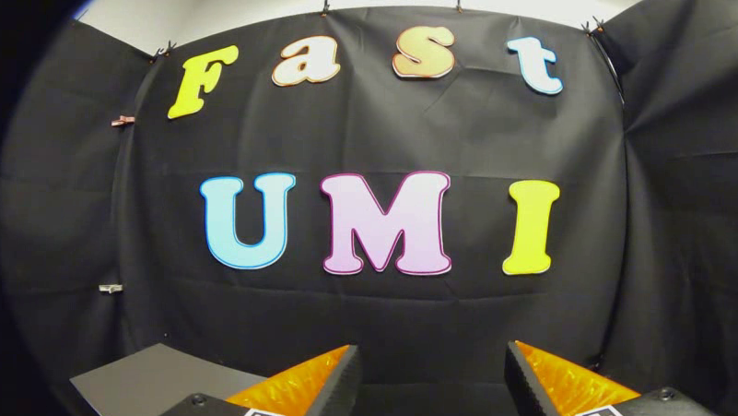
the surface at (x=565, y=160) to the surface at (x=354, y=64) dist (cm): 71
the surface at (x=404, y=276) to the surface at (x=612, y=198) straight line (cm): 67
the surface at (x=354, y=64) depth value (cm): 83
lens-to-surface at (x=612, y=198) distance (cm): 67
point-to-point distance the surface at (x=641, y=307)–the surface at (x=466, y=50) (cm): 106
